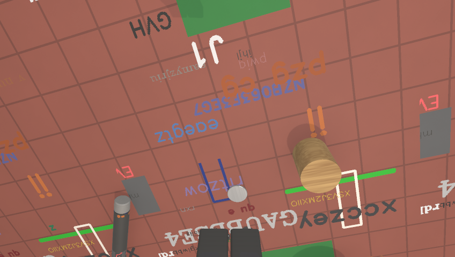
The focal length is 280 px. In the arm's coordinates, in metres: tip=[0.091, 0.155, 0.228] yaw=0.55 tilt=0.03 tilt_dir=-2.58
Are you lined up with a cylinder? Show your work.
Cylinder: at (316, 166)
Going straight down, the gripper lands at: (235, 98)
Offset right in the picture ≈ 0.067 m
Offset up in the picture ≈ -0.045 m
Picture right, in the arm's axes = (cos(yaw), sin(yaw)) = (cos(0.55), sin(0.55)) = (0.853, 0.523)
Picture up, in the arm's axes = (-sin(yaw), cos(yaw)) = (-0.523, 0.853)
Move = offset right * picture right + offset up * picture up = 0.067 * (0.853, 0.523) + (-0.045) * (-0.523, 0.853) = (0.081, -0.003) m
Target = tip + move = (0.091, 0.155) + (0.081, -0.003) = (0.172, 0.152) m
Length of the move = sqrt(0.081^2 + (-0.003)^2) = 0.081 m
Lined up (within 0.02 m)? 0.081 >= 0.02, so no
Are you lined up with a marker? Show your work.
Marker: at (120, 226)
Going straight down, the gripper lands at: (235, 98)
Offset right in the picture ≈ -0.121 m
Offset up in the picture ≈ -0.139 m
Picture right, in the arm's axes = (cos(yaw), sin(yaw)) = (cos(0.55), sin(0.55)) = (0.853, 0.523)
Picture up, in the arm's axes = (-sin(yaw), cos(yaw)) = (-0.523, 0.853)
Move = offset right * picture right + offset up * picture up = -0.121 * (0.853, 0.523) + (-0.139) * (-0.523, 0.853) = (-0.031, -0.182) m
Target = tip + move = (0.091, 0.155) + (-0.031, -0.182) = (0.060, -0.027) m
Length of the move = sqrt((-0.031)^2 + (-0.182)^2) = 0.185 m
Lined up (within 0.02 m)? 0.185 >= 0.02, so no
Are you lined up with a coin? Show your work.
Coin: at (237, 193)
Going straight down, the gripper lands at: (235, 98)
Offset right in the picture ≈ 0.004 m
Offset up in the picture ≈ -0.103 m
Picture right, in the arm's axes = (cos(yaw), sin(yaw)) = (cos(0.55), sin(0.55)) = (0.853, 0.523)
Picture up, in the arm's axes = (-sin(yaw), cos(yaw)) = (-0.523, 0.853)
Move = offset right * picture right + offset up * picture up = 0.004 * (0.853, 0.523) + (-0.103) * (-0.523, 0.853) = (0.057, -0.086) m
Target = tip + move = (0.091, 0.155) + (0.057, -0.086) = (0.148, 0.069) m
Length of the move = sqrt(0.057^2 + (-0.086)^2) = 0.103 m
Lined up (within 0.02 m)? 0.103 >= 0.02, so no
